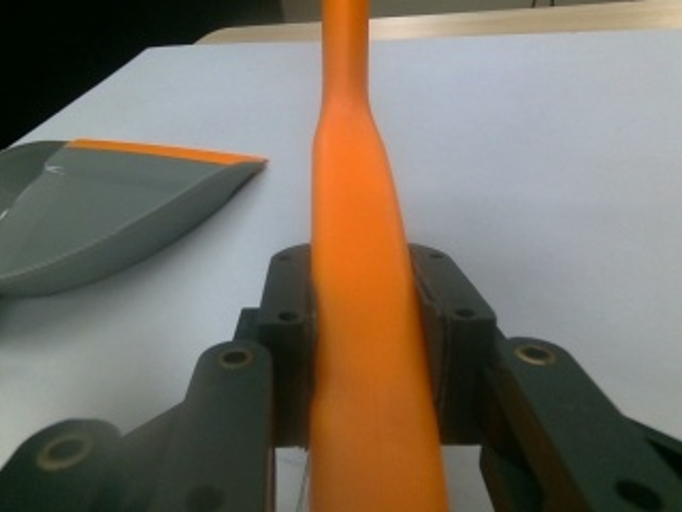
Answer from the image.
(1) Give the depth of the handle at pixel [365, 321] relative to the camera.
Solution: around 86 millimetres
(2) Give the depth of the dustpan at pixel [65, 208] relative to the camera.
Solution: around 273 millimetres
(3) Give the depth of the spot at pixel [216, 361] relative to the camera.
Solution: around 70 millimetres
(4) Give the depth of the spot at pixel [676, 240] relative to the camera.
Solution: around 171 millimetres
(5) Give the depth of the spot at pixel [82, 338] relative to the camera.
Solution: around 195 millimetres
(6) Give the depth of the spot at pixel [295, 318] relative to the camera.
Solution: around 79 millimetres
